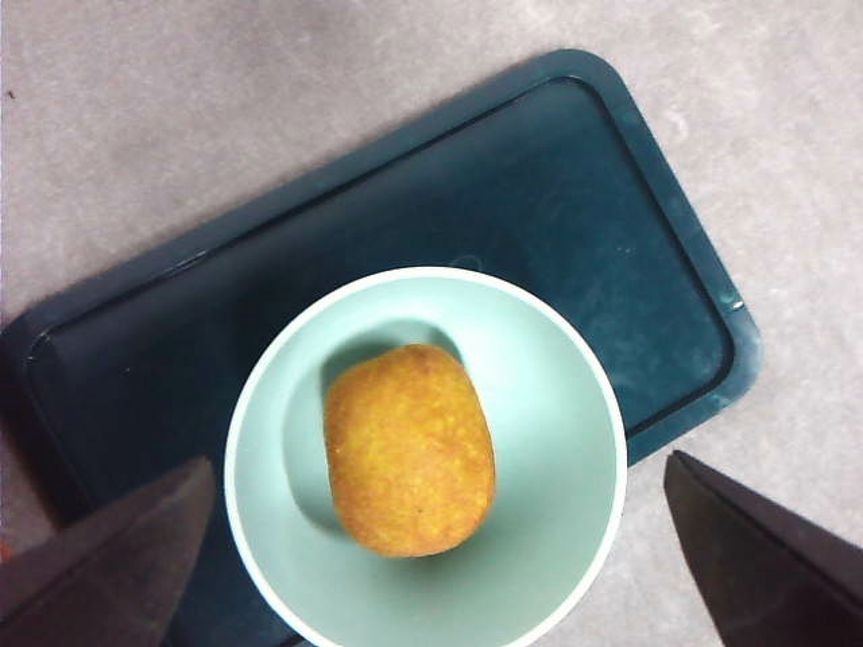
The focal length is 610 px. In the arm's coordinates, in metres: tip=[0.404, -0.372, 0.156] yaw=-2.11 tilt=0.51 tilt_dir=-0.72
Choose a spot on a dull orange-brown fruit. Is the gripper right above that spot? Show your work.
Dull orange-brown fruit: pixel (407, 452)
Spot straight below the gripper: (421, 450)
Offset right in the picture ~ -0.004 m
Offset up in the picture ~ 0.000 m
Picture right, in the arm's axes = (cos(yaw), sin(yaw)) = (cos(-2.11), sin(-2.11)) = (-0.513, -0.858)
Picture up, in the arm's axes = (-sin(yaw), cos(yaw)) = (0.858, -0.513)
Move = offset right * picture right + offset up * picture up = -0.004 * (-0.513, -0.858) + 0.000 * (0.858, -0.513) = (0.002, 0.003) m
Target = tip + move = (0.404, -0.372) + (0.002, 0.003) = (0.406, -0.369) m
Length of the move = sqrt(0.002**2 + 0.003**2) = 0.004 m
Lined up (within 0.02 m)? 0.004 < 0.02, so yes
